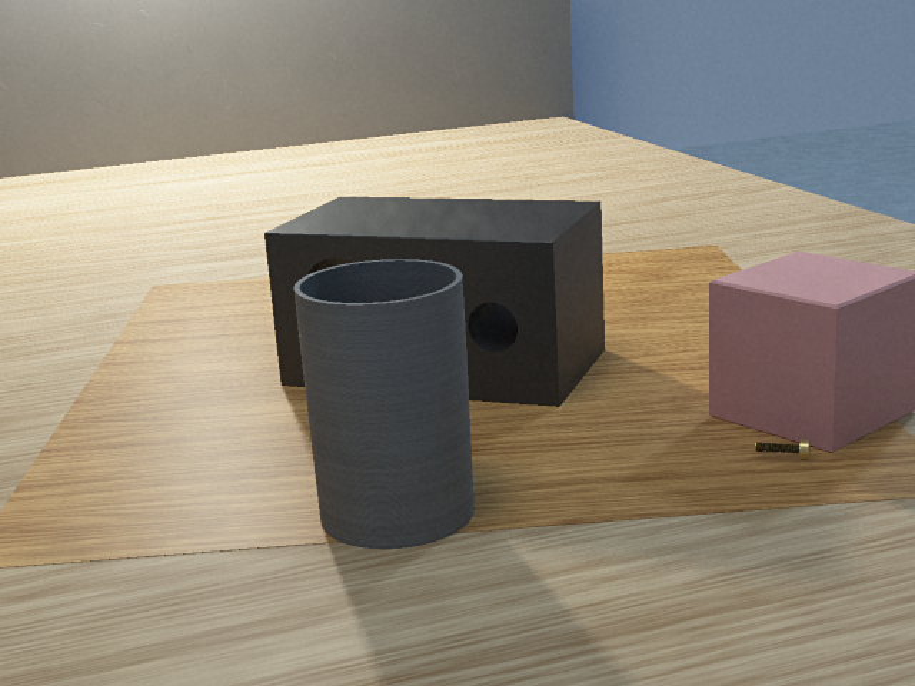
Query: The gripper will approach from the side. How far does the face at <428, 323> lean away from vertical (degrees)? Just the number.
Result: 0
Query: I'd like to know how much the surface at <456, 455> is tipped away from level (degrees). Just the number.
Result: 89
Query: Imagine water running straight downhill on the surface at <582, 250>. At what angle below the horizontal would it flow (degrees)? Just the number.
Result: 90
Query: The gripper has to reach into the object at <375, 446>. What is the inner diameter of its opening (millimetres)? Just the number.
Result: 52
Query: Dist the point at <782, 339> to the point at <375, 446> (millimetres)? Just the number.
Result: 168
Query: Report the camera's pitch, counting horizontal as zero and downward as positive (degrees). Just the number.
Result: 18
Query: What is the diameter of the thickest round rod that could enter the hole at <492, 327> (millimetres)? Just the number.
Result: 22
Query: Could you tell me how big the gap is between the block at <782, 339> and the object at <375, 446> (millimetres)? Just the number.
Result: 116
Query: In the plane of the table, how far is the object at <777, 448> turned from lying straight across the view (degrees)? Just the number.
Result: 18
